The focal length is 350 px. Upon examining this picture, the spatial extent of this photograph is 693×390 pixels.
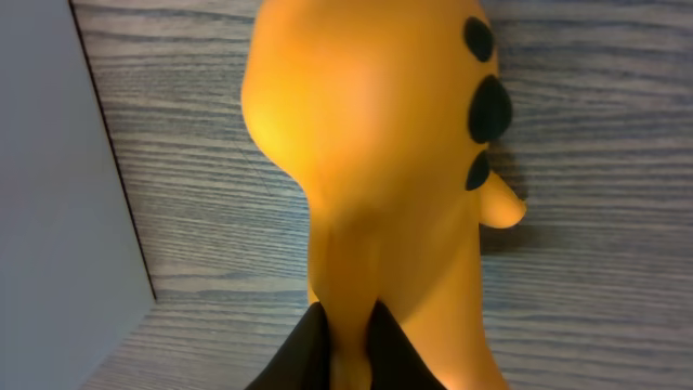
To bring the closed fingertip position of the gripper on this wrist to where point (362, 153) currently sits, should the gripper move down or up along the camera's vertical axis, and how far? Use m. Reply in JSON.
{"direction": "up", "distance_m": 0.043}

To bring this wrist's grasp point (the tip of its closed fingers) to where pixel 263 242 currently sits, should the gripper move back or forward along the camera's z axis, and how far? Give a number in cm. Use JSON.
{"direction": "forward", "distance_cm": 8.1}

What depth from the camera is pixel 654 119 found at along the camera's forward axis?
0.366 ft

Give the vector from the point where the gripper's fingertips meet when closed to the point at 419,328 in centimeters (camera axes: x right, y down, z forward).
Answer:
(2.2, 0.3, 0.4)

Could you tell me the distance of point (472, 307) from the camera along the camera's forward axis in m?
0.109

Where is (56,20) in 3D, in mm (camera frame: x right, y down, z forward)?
(-110, -66, 133)

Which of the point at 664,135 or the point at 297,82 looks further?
the point at 664,135

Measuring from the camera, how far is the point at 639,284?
0.140 meters

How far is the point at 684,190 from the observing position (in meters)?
0.119

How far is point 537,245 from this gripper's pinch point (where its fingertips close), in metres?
0.093

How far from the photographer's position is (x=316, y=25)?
0.066 meters

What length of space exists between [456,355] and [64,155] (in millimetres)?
167

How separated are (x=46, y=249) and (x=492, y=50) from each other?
0.176 m

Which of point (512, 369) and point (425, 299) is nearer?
point (425, 299)

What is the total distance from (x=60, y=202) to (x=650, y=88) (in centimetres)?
22.0

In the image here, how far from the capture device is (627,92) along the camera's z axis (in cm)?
11.0

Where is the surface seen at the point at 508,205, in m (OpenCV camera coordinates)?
(0.057, 0.004, 0.121)

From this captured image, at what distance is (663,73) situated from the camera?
105 mm

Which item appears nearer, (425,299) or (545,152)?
(425,299)

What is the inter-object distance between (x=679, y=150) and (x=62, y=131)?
22.5cm

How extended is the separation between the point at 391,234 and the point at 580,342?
140 millimetres

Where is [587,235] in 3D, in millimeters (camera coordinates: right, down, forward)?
(95, 16, 135)

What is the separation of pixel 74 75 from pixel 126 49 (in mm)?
24

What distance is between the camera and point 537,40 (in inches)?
4.28

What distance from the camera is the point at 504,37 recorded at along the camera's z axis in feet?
0.362

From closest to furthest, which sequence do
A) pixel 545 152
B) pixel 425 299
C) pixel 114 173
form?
pixel 425 299 → pixel 545 152 → pixel 114 173

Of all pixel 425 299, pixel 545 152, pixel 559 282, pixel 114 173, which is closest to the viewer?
pixel 425 299
